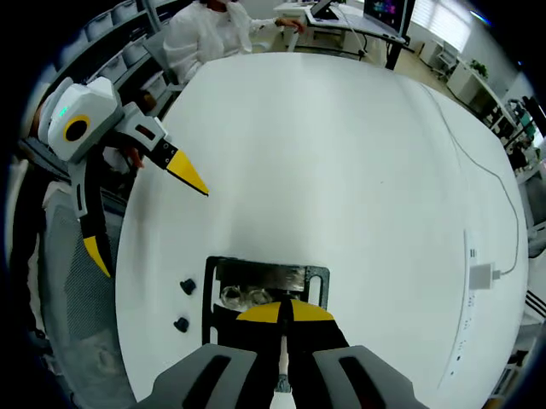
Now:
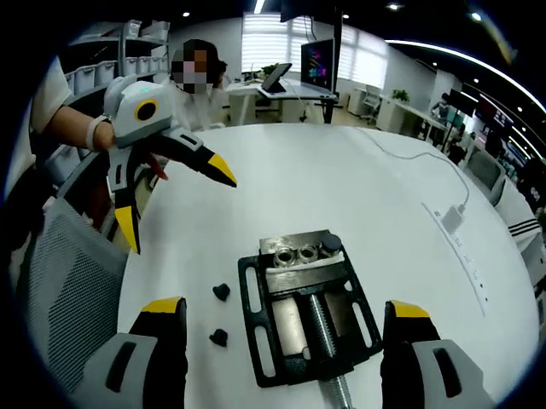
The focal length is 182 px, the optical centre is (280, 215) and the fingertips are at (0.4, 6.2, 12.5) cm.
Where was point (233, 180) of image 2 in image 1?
[203, 190]
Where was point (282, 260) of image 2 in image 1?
[230, 297]
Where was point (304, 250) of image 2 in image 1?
[257, 295]
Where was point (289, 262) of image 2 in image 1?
[236, 300]
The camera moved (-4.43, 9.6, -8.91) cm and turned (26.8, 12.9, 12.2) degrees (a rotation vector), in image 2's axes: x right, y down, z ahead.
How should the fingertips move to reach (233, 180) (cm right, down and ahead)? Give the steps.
Same point in image 1: (203, 190)
Lens distortion: small
With the camera's turn undone = (203, 190) rotated by (-26.8, -12.9, -12.2) degrees = (145, 307)
Shift in y = 307 - 180 = 127 px
Pixels from centre = 307 - 215 = 92 px
Depth = (focal length * move down - pixels from centre * move ahead) / shift = (182 * 9.6 - 92 * (-8.91)) / 127 = (1747.2 - (-819.72)) / 127 = 2566.92 / 127 = 20.2 cm
Right of the camera ~ -5.5 cm
Down from the camera ~ -4.1 cm
Offset = (right, down, depth) - fingertips = (-5.5, -4.1, 20.2) - (0.4, 6.2, 12.5) = (-5.9, -10.3, 7.7) cm
Would closing now pinch that exact spot? no
